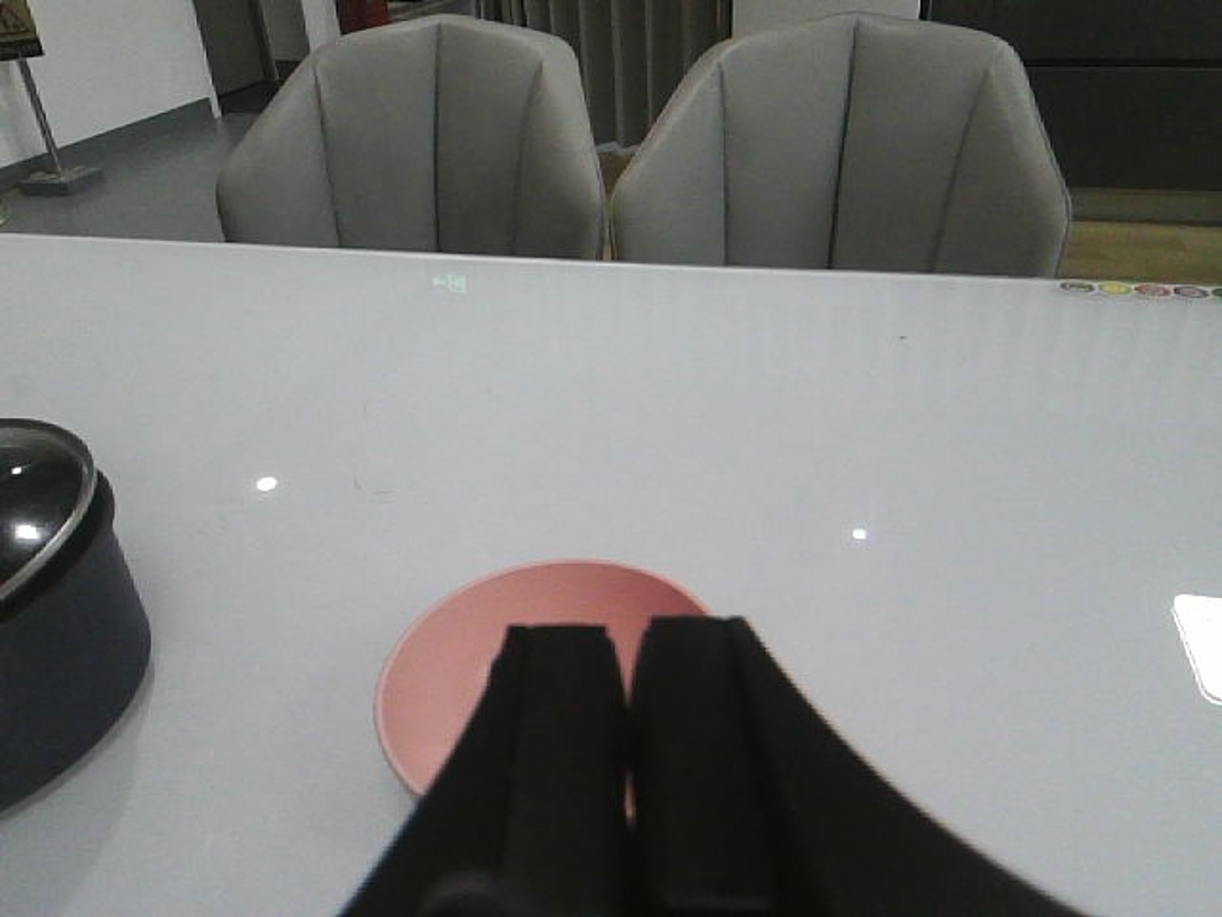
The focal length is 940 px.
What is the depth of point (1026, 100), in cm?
96.1
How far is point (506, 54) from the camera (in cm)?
113.3
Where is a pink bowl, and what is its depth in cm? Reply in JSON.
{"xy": [434, 677], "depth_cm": 36.9}
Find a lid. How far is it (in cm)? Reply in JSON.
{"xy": [48, 476], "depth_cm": 42.9}
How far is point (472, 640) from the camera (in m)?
0.39
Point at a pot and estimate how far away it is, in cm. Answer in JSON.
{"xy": [73, 625], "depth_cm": 37.4}
